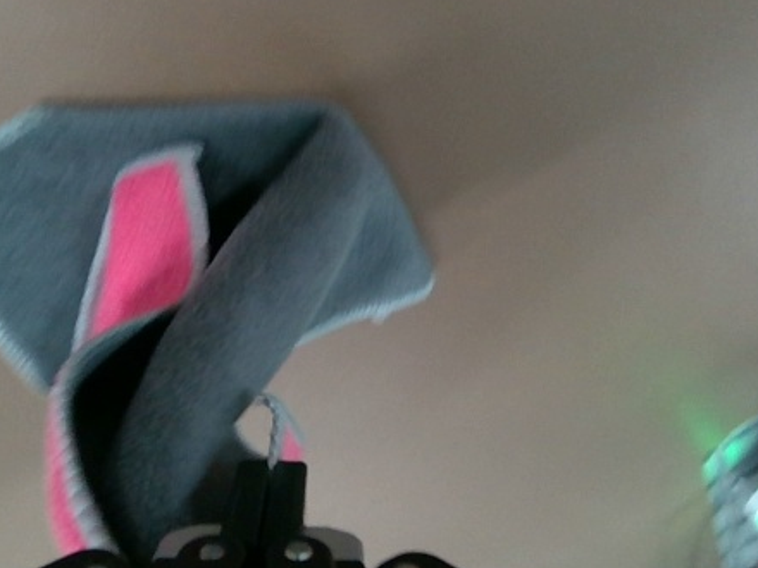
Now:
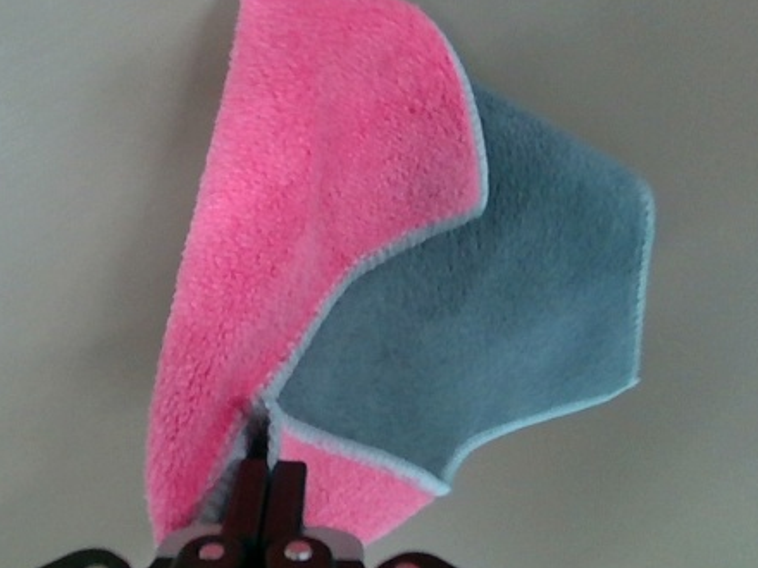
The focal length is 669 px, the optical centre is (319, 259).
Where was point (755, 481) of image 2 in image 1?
[603, 191]
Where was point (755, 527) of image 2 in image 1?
[600, 243]
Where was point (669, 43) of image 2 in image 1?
out of view
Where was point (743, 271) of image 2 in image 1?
out of view
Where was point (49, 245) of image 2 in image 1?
out of view
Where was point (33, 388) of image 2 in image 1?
out of view
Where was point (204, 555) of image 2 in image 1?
on the gripper
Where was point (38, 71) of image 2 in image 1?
out of view
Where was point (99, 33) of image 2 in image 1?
out of view
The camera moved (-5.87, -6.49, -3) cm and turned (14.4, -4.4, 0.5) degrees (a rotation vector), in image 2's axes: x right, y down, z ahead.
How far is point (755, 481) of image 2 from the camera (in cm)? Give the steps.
Match in image 1: (603, 191)
Lens distortion: small
Corrected for the turn = (603, 191) rotated by (-14.4, 4.4, -0.5) degrees = (668, 358)
Disparity in y = 358 - 481 = -123 px
Pixels from centre = 358 - 259 = 99 px
Depth = (focal length * move down - pixels from centre * move ahead) / disparity = (669 * (-6.49) - 99 * (-3)) / (-123) = (-4341.81 - (-297)) / (-123) = -4044.81 / (-123) = 32.9 cm
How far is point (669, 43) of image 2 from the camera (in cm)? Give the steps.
Match in image 1: out of view, so can't triangulate
Depth: about 24.5 cm
